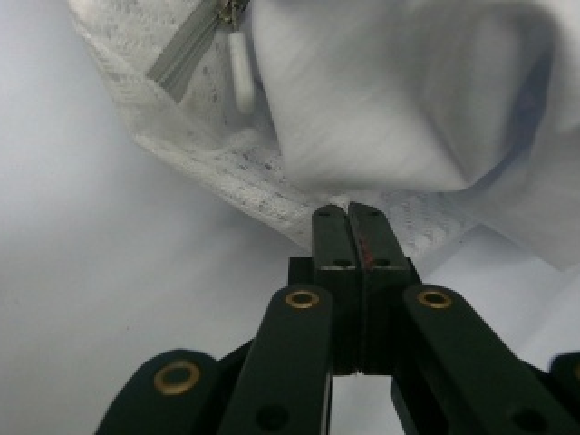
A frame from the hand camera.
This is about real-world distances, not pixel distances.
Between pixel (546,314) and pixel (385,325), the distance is 0.100 m.
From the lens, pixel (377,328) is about 0.075 m away.
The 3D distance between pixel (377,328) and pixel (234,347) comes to 0.065 m.
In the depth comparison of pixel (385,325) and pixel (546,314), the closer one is pixel (385,325).
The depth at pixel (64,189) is 0.134 m.
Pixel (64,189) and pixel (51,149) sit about 0.015 m from each other.
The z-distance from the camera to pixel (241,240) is 0.135 m.
